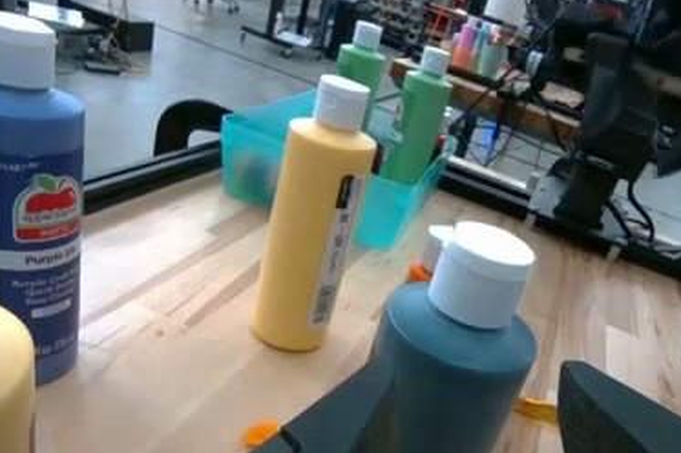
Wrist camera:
Lateral offset, tool tip to the teal bottle near <451, 380>?
Answer: 4 mm left
how far do I still have to push forward to be even with the teal bottle near <451, 380>
Answer: approx. 50 mm
